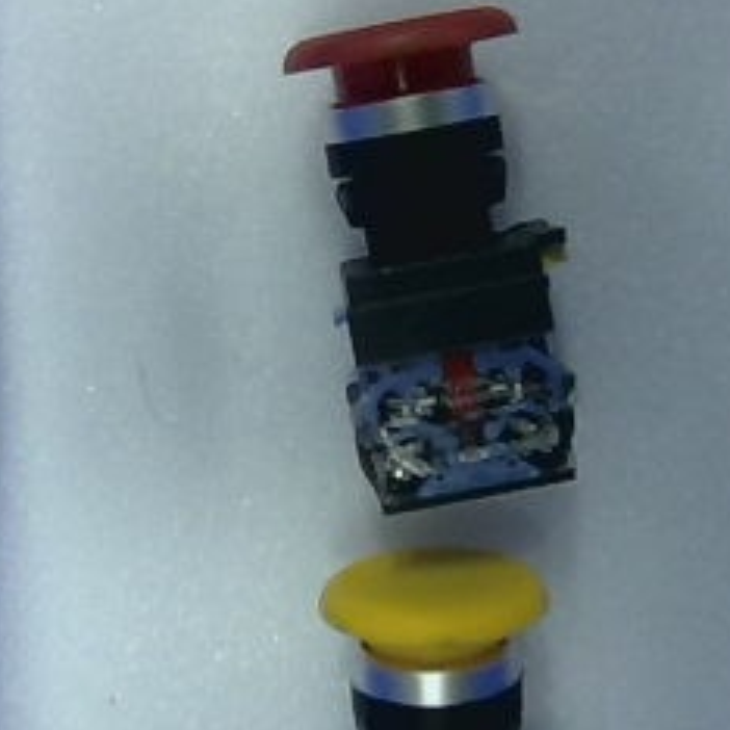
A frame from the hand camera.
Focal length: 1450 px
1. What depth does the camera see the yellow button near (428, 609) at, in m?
0.236 meters
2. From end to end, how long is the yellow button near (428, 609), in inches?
1.4 inches
